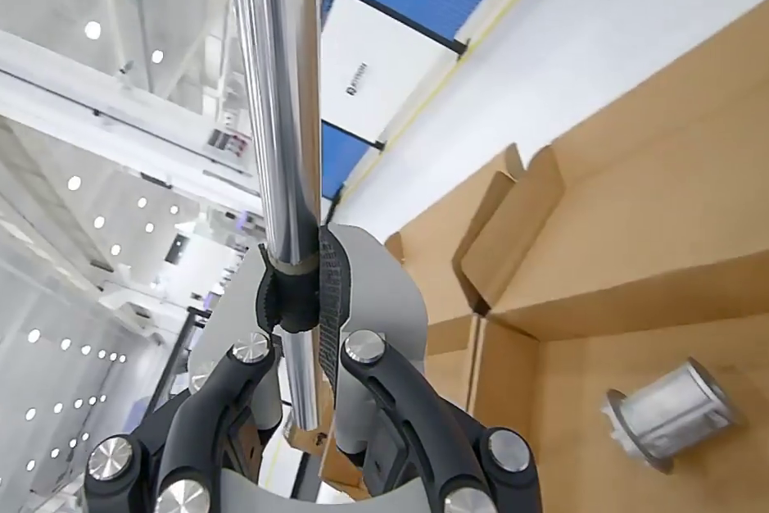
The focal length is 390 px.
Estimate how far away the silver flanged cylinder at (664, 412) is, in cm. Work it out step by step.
Real size ~ 6.8 cm
Endpoints: (619, 445), (712, 377)
Apparent size = sqrt((712 - 619)**2 + (445 - 377)**2) = 115 px
Distance from the camera = focal length * real size / apparent size = 390 * 6.8 / 115 = 23.1 cm
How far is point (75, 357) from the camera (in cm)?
576.3
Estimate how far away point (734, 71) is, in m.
0.292
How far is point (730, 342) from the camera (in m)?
0.235
